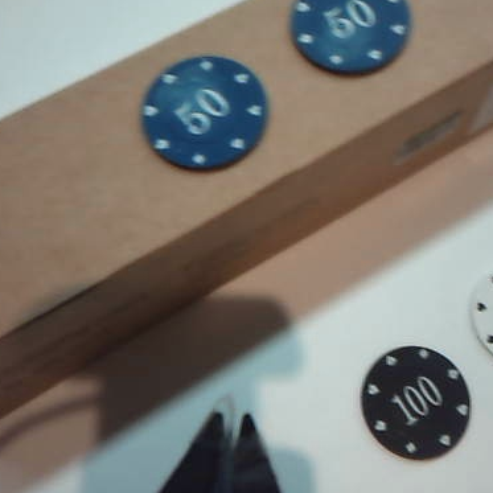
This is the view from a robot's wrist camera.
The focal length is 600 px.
Prompt: Is the black chip at x=415, y=398 found to the left or right of the rectangular box at x=21, y=249 in this wrist-cam image?
Response: right

Prompt: With the gripper fingers opening to 6 cm, is the black chip at x=415, y=398 narrow enough to fit between them? Write 1 for yes and 0 for no.
Response: 1

Prompt: Starting from the rectangular box at x=21, y=249, which way in the image do you go to reach the black chip at x=415, y=398: up or down?
Response: down

